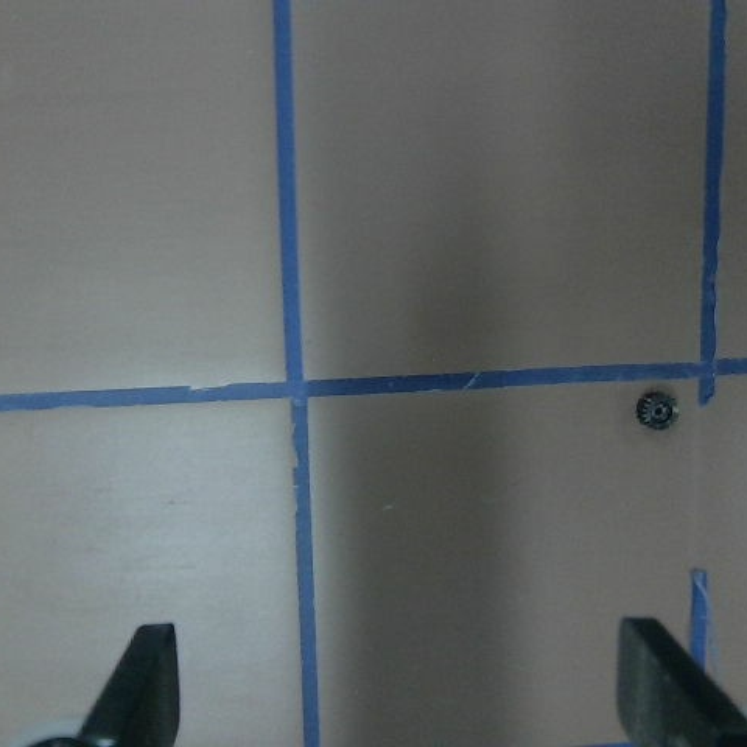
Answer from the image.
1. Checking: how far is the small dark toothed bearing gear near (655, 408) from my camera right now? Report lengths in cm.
43 cm.
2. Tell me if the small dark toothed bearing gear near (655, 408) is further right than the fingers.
Yes.
